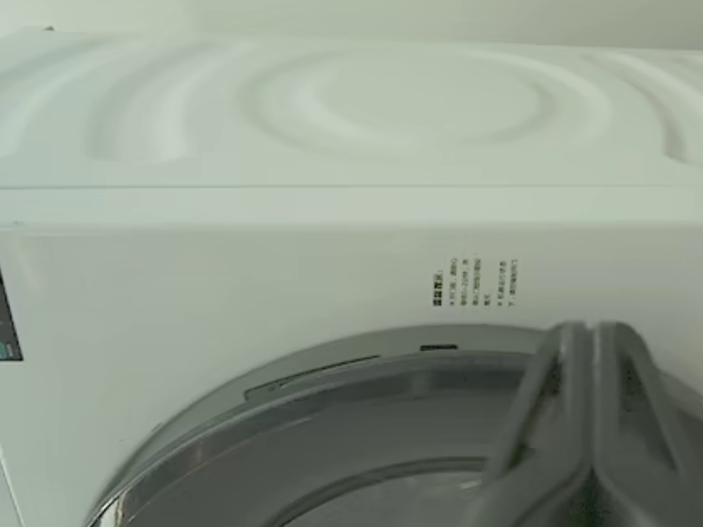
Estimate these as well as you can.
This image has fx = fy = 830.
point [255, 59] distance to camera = 29 in
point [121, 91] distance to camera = 26 in
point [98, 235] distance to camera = 17 in
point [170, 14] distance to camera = 40 in
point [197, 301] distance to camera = 18 in
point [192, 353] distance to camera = 18 in
